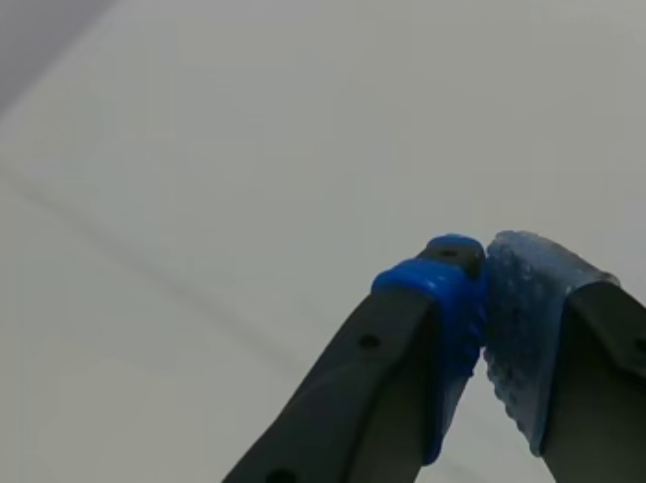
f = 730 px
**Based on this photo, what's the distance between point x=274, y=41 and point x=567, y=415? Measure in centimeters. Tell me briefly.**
~38.1cm

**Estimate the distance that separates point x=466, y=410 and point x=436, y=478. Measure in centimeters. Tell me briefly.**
Just about 2.8cm.

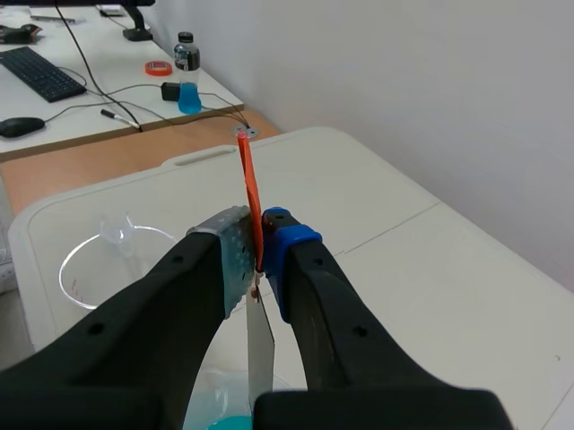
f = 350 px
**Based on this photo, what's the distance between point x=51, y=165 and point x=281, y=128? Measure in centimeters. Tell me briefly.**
~60.0cm

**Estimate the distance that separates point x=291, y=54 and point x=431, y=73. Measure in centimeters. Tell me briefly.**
Just about 40.4cm.

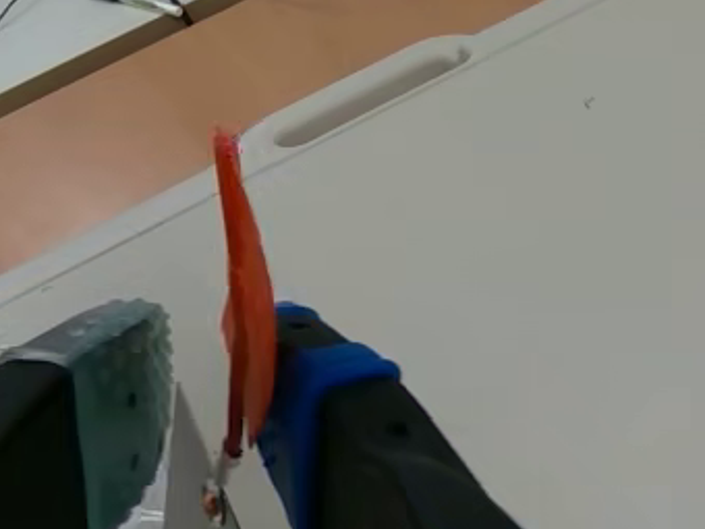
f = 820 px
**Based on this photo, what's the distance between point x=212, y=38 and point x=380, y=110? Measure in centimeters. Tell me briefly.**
~49.4cm

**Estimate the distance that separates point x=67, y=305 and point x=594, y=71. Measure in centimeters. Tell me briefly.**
Just about 25.1cm.

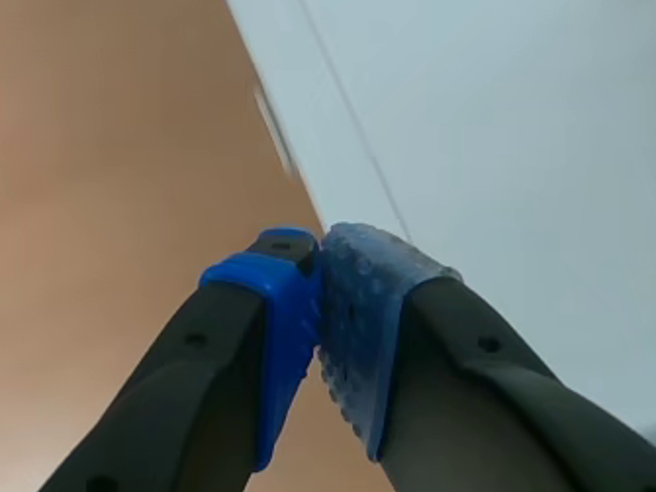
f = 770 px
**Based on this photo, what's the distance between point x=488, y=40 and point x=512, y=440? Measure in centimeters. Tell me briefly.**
~17.2cm

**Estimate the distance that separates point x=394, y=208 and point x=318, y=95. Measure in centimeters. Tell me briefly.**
Just about 4.2cm.

